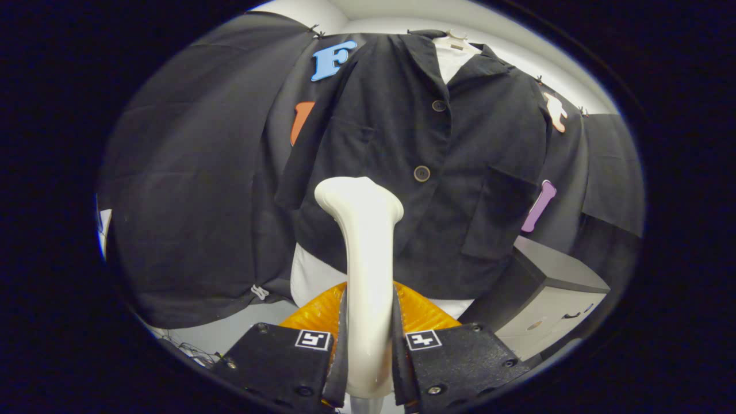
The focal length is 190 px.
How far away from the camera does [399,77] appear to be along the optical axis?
22.3 centimetres

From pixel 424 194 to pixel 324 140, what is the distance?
0.173 m

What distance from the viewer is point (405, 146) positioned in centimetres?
23.7

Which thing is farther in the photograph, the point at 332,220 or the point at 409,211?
the point at 332,220

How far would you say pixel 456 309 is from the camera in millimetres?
271

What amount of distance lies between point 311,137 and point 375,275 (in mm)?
262

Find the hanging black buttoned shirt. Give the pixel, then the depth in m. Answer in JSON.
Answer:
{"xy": [414, 173], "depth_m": 0.236}

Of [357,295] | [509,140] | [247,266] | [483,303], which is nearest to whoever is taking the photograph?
[357,295]

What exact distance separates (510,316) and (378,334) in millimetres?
251

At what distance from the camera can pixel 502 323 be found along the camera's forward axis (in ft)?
0.641

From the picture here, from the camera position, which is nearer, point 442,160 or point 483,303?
point 442,160

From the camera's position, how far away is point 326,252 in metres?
0.271

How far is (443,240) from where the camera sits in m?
0.248

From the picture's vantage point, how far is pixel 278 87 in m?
0.601

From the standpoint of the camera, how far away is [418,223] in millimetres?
238

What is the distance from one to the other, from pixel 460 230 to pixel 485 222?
4.0 centimetres

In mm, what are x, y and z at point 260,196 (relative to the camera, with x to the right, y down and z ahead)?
(-587, -105, 852)

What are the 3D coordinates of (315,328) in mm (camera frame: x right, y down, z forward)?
(-30, 68, 78)
